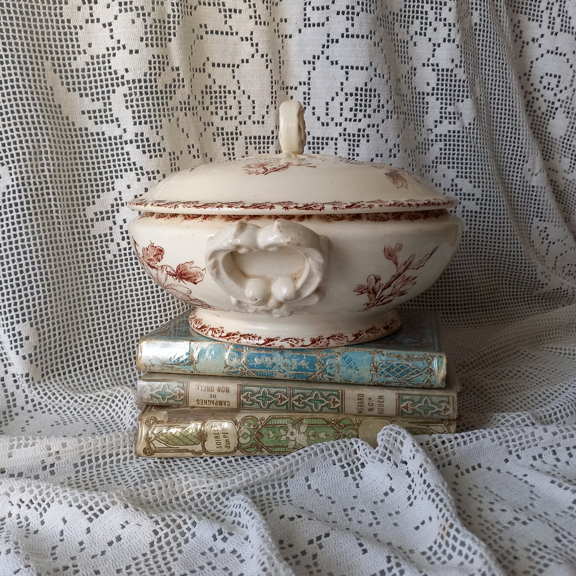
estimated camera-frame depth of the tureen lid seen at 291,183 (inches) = 22.1
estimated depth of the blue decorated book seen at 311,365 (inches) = 23.4
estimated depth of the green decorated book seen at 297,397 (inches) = 23.4
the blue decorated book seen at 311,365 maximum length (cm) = 21.5
